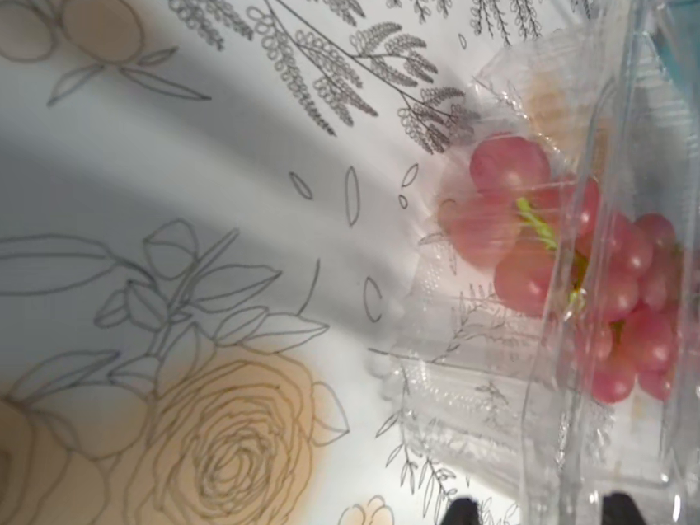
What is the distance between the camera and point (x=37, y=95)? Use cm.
I'd say 10.1 cm.
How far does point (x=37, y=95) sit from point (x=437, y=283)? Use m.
Just about 0.094 m.
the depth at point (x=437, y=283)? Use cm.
It's roughly 15.8 cm from the lens.
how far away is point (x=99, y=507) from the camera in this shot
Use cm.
It's roughly 11.2 cm from the lens.
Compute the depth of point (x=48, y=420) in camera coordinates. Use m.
I'd estimate 0.106 m.
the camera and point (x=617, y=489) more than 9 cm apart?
yes
